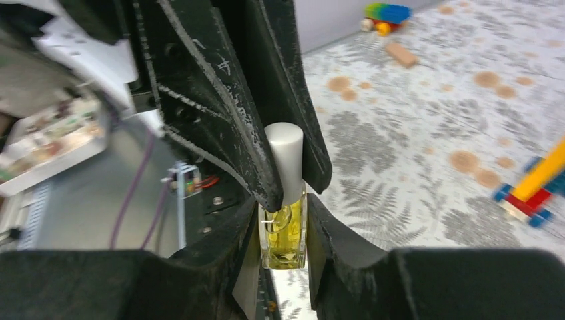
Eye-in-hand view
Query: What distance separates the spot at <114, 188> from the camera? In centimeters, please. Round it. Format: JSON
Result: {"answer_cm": 62}
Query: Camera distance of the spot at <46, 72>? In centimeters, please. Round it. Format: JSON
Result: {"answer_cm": 74}
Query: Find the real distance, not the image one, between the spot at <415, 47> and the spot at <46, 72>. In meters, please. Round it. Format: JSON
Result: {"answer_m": 0.90}
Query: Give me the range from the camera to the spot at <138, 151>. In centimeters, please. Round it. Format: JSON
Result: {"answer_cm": 66}
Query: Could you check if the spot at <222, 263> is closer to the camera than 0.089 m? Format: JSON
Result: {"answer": true}
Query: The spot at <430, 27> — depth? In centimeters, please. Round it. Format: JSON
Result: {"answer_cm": 62}
